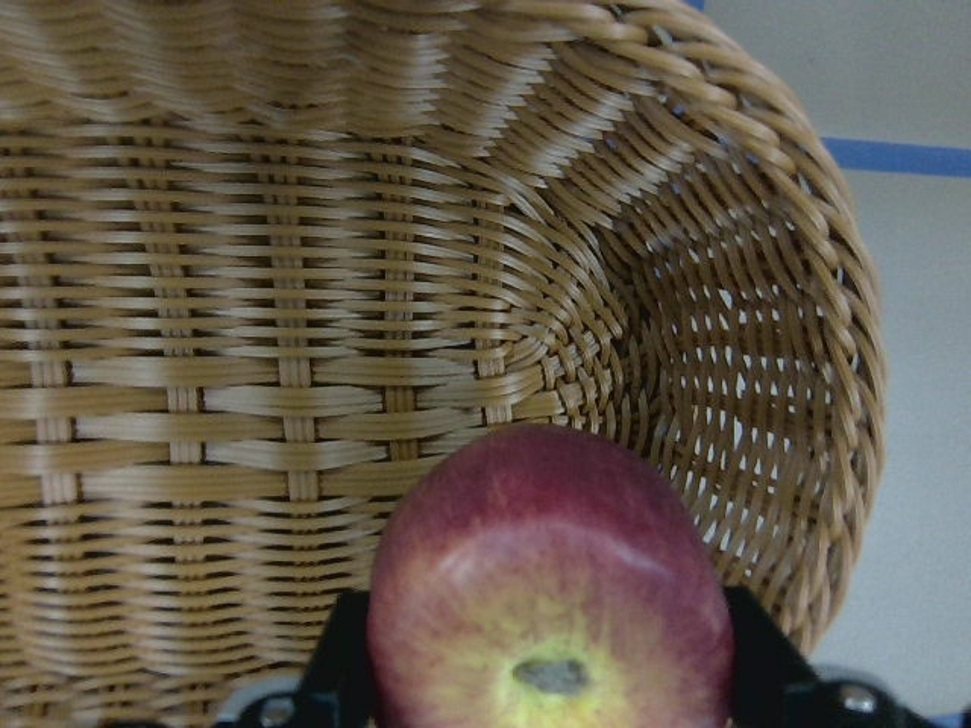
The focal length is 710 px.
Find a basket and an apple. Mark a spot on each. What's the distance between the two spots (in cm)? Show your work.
Basket: pixel (322, 241), depth ~ 20.1 cm
Apple: pixel (548, 595), depth ~ 11.7 cm
Gap in the image plane ~ 9.3 cm
Depth gap = 20.1 - 11.7 = 8.4 cm
Total distance = sqrt(gap in the image plane**2 + depth gap**2) = sqrt(9.3**2 + 8.4**2) = 12.5 cm
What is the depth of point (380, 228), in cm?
20.3
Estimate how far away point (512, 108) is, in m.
0.183
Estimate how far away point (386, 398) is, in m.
0.214
